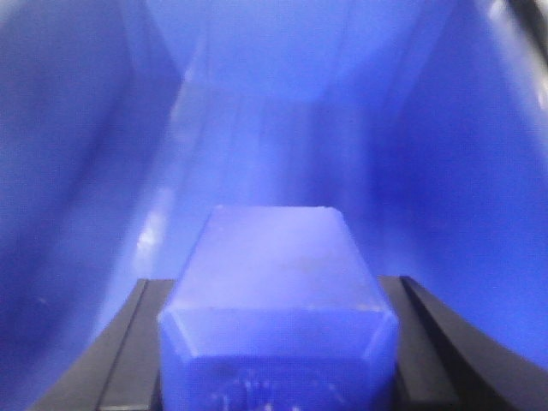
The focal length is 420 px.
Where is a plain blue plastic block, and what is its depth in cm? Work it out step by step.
Position in the image: (278, 321)
Edge pixels: (163, 308), (390, 308)
Apparent size = 390 - 163 = 227 px
Actual size ≈ 3.8 cm
Depth = focal length * actual size / apparent size = 420 * 3.8 / 227 = 7.0 cm
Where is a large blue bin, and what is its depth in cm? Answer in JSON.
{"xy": [395, 113], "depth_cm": 48.9}
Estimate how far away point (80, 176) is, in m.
0.39
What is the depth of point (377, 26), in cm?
42.6
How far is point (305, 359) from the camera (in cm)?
6.8
